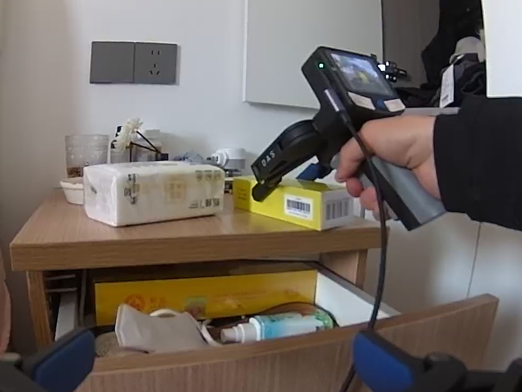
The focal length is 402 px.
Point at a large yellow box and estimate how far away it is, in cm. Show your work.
Location: (205, 293)
Edges: (205, 276), (207, 318)
Size in pixels = sqrt((207 - 205)**2 + (318 - 276)**2) = 42 px
Real size ~ 4.8 cm
Distance = focal length * real size / size in pixels = 402 * 4.8 / 42 = 45.9 cm
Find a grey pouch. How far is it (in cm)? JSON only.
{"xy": [156, 328], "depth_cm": 36.7}
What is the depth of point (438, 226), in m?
0.717
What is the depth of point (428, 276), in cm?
74.8
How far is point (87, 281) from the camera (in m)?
0.394
